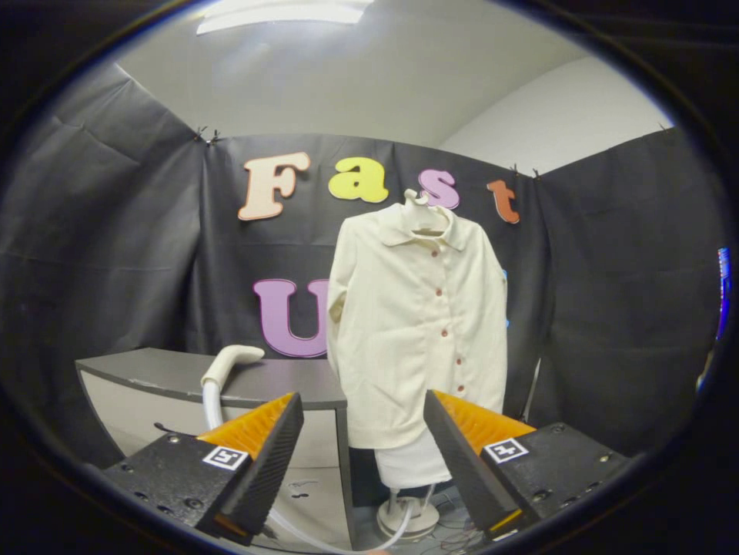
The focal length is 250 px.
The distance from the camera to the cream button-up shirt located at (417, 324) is 49.9cm.
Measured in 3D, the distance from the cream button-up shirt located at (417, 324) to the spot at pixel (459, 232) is 28.1cm.
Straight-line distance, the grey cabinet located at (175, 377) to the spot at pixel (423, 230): 61.4cm.
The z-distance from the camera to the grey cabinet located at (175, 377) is 29.3cm.
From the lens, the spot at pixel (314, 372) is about 46.5cm away.
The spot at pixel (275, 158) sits 84.6cm from the camera.
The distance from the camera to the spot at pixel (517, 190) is 114.2cm.
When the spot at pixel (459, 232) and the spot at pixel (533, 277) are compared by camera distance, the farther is the spot at pixel (533, 277).
